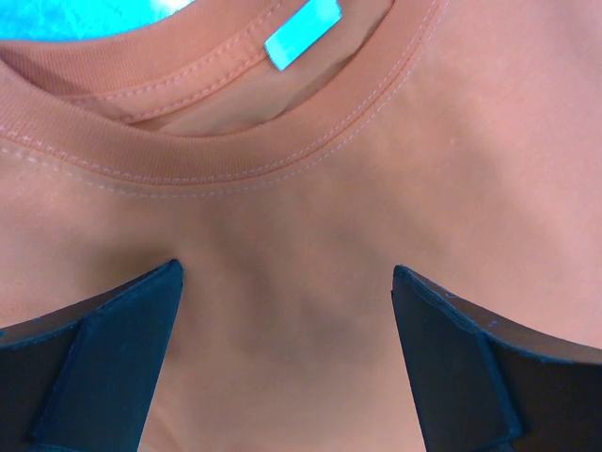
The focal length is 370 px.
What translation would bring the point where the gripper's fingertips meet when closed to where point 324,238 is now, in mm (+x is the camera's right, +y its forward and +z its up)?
(17, 15, 13)

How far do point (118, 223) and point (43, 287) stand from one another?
0.039 metres

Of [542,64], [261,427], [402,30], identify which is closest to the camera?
[402,30]

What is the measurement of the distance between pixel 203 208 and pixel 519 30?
152 millimetres

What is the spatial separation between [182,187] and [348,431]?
16.6 cm

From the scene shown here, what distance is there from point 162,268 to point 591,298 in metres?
0.248

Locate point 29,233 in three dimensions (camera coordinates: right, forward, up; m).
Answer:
(-0.099, 0.134, -0.002)

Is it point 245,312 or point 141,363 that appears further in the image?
point 245,312

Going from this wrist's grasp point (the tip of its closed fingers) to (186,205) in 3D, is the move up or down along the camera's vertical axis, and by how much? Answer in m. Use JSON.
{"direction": "up", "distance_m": 0.027}

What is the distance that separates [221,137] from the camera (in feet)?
0.460

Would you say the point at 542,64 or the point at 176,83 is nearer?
the point at 176,83

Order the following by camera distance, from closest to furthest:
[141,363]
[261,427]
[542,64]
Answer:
1. [141,363]
2. [542,64]
3. [261,427]

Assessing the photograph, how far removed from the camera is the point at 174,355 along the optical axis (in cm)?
16.6

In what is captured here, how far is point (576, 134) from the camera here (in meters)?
0.179

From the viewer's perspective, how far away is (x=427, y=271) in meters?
0.185

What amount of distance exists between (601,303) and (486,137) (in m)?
0.148

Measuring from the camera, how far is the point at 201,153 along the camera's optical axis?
0.459 ft

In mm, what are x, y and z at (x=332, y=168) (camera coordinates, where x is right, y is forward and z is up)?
(14, 154, 25)

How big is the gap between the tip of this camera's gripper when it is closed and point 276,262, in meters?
0.014

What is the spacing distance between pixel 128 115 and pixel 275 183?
59 mm

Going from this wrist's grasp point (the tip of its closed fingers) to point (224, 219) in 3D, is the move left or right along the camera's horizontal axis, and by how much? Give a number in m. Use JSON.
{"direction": "left", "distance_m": 0.025}

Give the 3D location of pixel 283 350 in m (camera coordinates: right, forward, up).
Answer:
(-0.008, 0.180, -0.060)

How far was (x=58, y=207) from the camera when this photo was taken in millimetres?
133

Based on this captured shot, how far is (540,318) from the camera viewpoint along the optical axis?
0.218 metres

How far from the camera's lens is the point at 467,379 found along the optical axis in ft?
0.269

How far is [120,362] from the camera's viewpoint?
0.329ft

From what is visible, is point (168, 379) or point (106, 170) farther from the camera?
point (168, 379)
